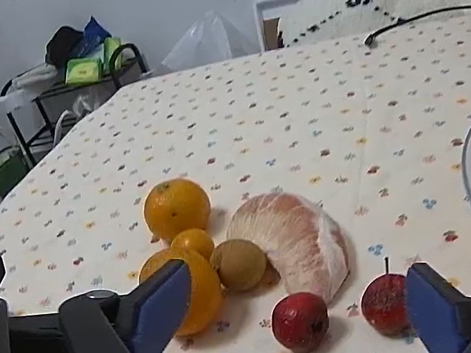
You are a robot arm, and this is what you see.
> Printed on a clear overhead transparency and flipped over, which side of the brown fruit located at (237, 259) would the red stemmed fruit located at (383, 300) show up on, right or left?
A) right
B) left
B) left
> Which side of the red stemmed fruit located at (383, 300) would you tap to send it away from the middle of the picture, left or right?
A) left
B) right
A) left
